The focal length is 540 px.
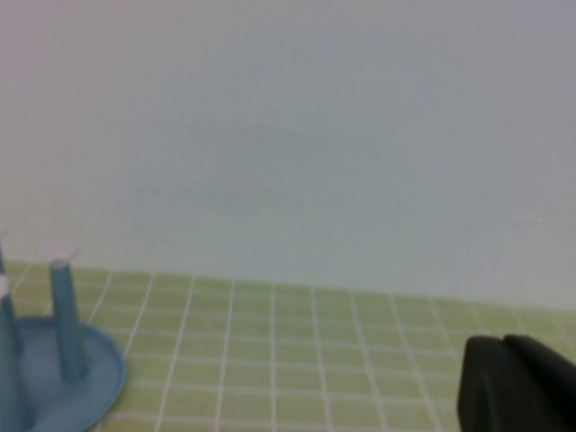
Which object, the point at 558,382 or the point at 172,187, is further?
the point at 172,187

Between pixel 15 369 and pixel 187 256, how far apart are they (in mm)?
273

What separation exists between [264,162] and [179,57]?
0.141 meters

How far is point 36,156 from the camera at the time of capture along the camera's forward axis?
60.8cm

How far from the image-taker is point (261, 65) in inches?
21.98

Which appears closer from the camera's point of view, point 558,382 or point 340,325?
point 558,382

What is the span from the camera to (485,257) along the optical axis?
26.05 inches

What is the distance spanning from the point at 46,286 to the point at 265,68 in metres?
0.349

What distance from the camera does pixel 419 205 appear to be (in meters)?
0.631

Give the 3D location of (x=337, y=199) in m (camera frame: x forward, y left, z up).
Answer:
(0.628, -0.064, 0.028)

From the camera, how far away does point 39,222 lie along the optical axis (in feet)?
2.131

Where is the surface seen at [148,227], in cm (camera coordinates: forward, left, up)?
(65.0, 15.8, -0.5)

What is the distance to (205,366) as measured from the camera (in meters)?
0.530

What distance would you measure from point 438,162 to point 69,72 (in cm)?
40.4

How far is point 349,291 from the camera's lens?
0.678 m

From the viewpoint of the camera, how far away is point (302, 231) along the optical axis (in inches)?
25.58

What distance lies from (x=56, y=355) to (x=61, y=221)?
18.7 centimetres

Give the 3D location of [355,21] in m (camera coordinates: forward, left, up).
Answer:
(0.538, -0.072, 0.199)

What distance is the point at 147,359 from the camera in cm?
53.1

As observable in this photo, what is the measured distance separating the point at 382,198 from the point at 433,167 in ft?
0.215
